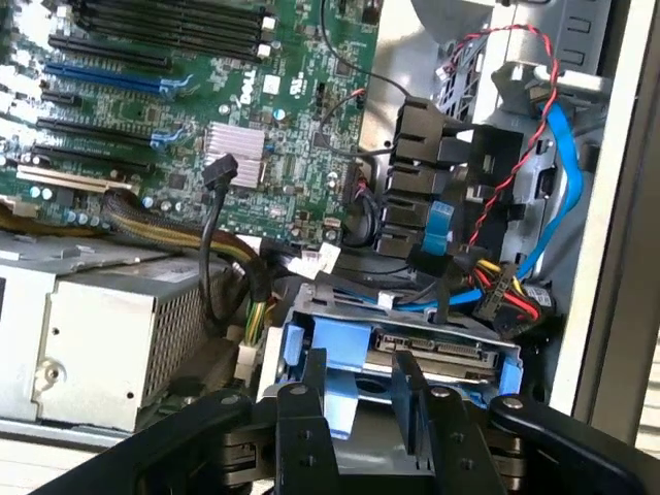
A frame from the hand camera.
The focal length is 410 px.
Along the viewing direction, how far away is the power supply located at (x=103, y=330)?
18.0 cm, roughly.
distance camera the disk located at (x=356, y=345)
The depth is 19.3 cm.
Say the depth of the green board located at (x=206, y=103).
Close to 32.1 cm.
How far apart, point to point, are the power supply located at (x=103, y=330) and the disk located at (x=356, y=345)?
About 11.5 cm.
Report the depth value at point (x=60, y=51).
It's 31.3 cm away.
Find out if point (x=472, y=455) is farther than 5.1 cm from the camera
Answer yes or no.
yes
